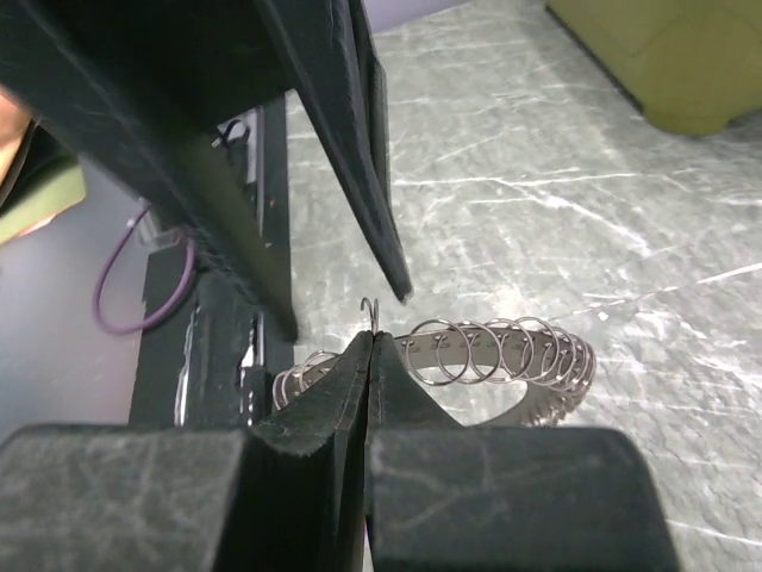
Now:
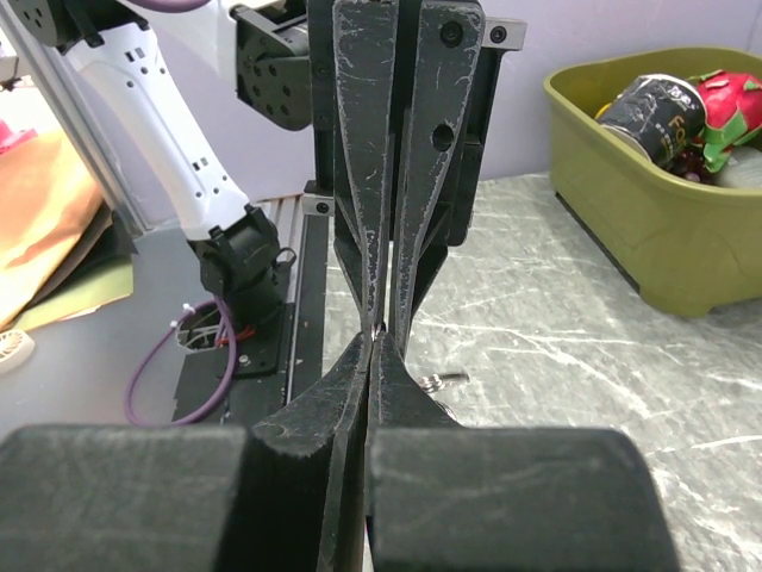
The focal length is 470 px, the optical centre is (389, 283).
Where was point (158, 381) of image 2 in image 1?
[125, 285]
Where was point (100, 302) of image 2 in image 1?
[55, 210]
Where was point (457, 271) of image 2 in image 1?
[432, 118]
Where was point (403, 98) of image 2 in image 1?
out of view
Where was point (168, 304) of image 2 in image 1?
[122, 202]
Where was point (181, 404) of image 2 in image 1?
[150, 305]
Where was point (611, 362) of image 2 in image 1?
[608, 200]
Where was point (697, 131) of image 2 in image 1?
out of view
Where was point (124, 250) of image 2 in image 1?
[67, 150]
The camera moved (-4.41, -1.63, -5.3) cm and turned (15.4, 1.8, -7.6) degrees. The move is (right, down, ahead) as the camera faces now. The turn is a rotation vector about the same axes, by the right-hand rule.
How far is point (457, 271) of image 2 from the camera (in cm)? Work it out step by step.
Same point in image 1: (432, 118)
Lens distortion: small
Corrected for the turn = (432, 118) rotated by (-15.4, -1.8, 7.6) degrees = (427, 256)
Disparity in x = 427 - 457 = -30 px
Pixels from centre = 427 - 389 = 38 px
Depth = (focal length × move right - pixels from centre × move ahead) / disparity = (470 × (-4.41) - 38 × (-5.3)) / (-30) = (-2072.7 - (-201.4)) / (-30) = -1871.3 / (-30) = 62.4 cm
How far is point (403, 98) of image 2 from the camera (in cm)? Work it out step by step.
Same point in image 1: out of view, so can't triangulate
Depth by eye ≈ 16.1 cm
